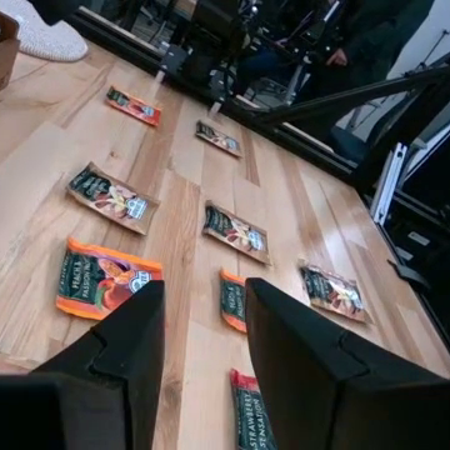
Current distance from fingertips to the red tea sachet at 106,274? A rough figure will do. Answer: 18 cm in a straight line.
